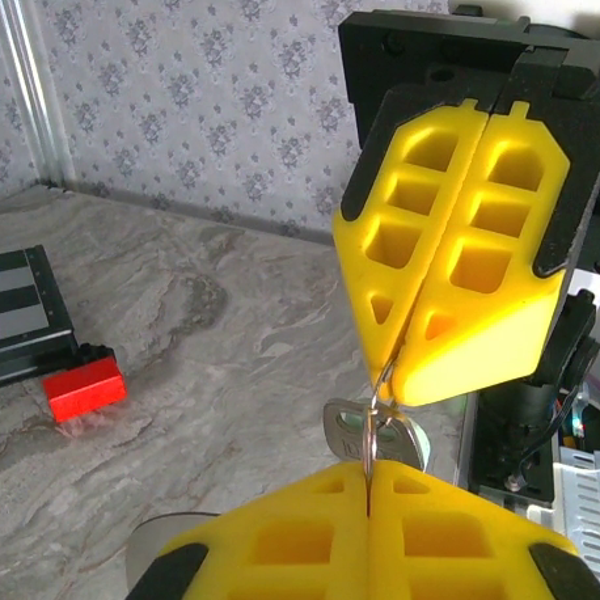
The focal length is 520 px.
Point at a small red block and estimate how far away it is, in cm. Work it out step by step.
Position in the image: (92, 387)
Endpoints: (78, 368), (92, 410)
Size in pixels = sqrt((92 - 78)^2 + (410 - 368)^2) = 44 px
True size: about 3.9 cm
Depth = focal length * true size / size in pixels = 520 * 3.9 / 44 = 46.1 cm
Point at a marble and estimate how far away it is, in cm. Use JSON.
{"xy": [225, 321], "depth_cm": 57.6}
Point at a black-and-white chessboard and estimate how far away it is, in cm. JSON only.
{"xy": [1, 321], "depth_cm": 48.2}
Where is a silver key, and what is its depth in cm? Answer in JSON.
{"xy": [345, 415], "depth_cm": 12.0}
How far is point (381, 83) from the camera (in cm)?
14.3
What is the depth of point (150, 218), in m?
0.76
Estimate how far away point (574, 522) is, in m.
0.41
